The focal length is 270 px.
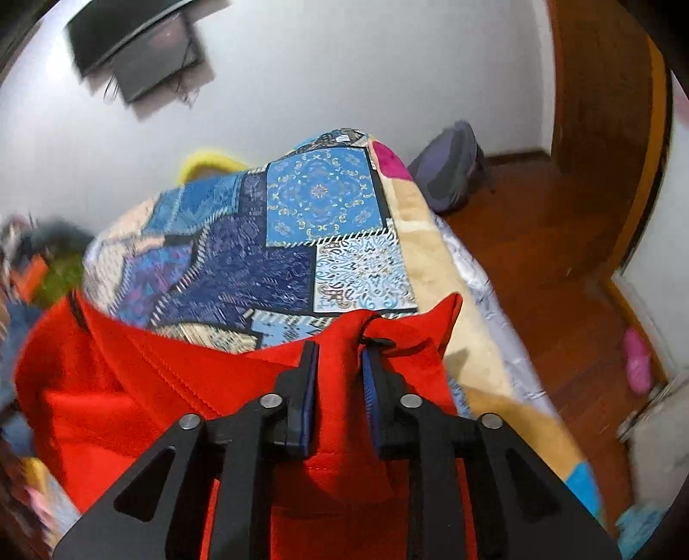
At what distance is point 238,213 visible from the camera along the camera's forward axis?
0.461 meters

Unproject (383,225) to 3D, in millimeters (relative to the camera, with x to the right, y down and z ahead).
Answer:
(79, -102, 435)

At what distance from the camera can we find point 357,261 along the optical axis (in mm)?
394

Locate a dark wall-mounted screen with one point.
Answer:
[104, 33]

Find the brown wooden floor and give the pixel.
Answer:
[538,241]

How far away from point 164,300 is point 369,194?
15.43 inches

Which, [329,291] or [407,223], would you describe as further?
[407,223]

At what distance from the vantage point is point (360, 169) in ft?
1.609

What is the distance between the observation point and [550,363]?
1.973 feet

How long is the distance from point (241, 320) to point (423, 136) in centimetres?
133.9

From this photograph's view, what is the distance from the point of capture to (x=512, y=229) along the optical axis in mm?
986

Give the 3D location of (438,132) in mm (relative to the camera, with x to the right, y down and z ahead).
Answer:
(547, -822, 1172)

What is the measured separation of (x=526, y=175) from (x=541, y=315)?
105.7 centimetres

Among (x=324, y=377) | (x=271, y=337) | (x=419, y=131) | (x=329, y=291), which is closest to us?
(x=324, y=377)

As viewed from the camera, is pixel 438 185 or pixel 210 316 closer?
pixel 210 316

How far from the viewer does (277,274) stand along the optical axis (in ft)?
1.283

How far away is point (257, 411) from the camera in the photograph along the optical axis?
71mm

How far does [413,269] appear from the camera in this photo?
0.379m

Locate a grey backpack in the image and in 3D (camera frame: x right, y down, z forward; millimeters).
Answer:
(452, 172), at (510, -494, 1008)

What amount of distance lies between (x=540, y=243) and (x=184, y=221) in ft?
4.210
